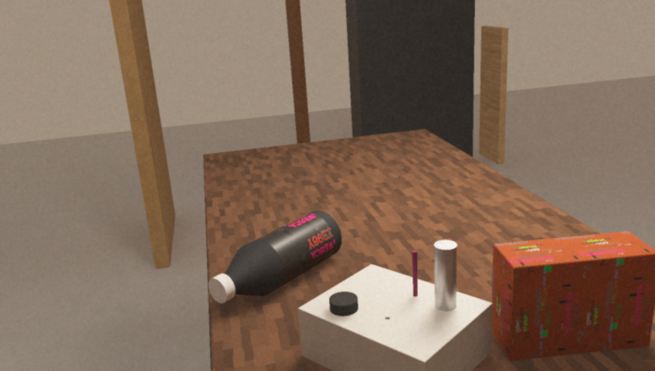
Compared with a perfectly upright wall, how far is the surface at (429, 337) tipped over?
90 deg.
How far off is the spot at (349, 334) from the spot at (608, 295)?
24.0 centimetres.
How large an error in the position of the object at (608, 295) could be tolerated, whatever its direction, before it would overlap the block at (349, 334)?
1.2 centimetres.
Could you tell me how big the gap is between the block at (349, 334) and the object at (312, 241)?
9.9 centimetres.
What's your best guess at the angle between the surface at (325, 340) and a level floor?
90 deg.
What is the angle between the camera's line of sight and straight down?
71 deg.
